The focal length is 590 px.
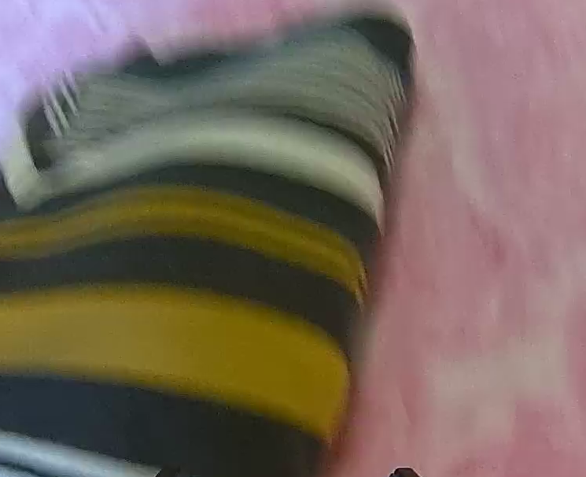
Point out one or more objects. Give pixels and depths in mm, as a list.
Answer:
- garment (151, 320): 212 mm

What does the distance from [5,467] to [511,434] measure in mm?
207

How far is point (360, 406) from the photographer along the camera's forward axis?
0.802 ft

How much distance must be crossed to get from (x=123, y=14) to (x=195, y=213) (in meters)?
0.337

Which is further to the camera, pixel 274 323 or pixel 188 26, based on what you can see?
pixel 188 26

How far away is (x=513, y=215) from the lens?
28.5cm

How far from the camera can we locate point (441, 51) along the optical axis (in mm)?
365

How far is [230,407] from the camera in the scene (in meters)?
0.195

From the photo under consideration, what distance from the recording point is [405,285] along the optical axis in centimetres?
27.4

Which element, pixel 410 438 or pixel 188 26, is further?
pixel 188 26

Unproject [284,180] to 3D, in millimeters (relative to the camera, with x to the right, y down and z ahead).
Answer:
(-4, -25, 247)

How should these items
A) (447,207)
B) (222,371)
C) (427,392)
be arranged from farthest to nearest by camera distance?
(447,207), (427,392), (222,371)

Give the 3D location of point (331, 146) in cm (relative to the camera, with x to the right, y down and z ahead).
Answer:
(1.7, -4.2, 26.0)

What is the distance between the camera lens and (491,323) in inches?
9.92

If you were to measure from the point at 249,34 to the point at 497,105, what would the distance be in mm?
191

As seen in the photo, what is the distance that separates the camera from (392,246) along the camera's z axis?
289 mm

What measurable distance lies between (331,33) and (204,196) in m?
0.134

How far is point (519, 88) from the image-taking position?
1.095ft
